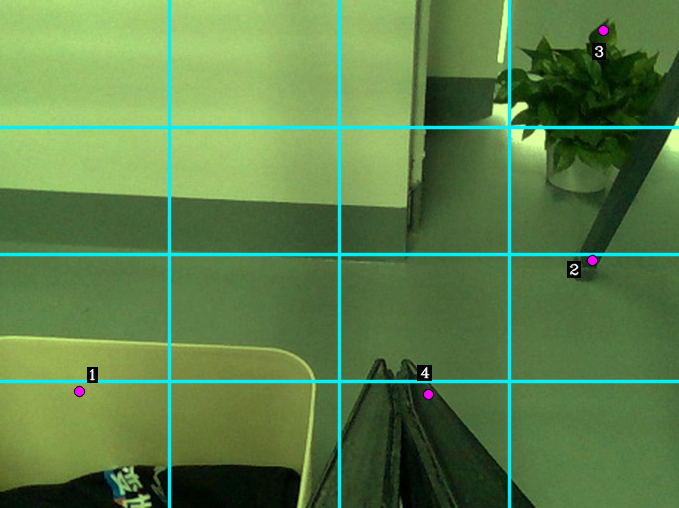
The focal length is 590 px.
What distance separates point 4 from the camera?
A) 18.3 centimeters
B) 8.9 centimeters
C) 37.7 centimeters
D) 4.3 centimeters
B)
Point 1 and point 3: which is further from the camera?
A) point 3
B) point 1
A)
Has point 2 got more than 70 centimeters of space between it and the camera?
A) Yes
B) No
A)
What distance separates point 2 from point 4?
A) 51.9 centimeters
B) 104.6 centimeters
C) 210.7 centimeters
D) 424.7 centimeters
B)
